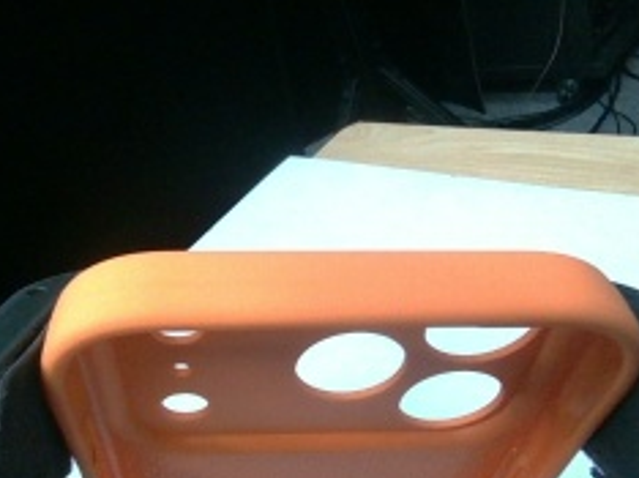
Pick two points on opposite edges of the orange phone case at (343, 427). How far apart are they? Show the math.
Real size: about 7.2 cm
Opposite edges: (61, 427), (593, 427)
Size in the image = 593 - 61 = 532 px
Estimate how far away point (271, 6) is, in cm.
138.0
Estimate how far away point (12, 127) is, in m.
0.951
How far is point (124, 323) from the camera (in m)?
0.067
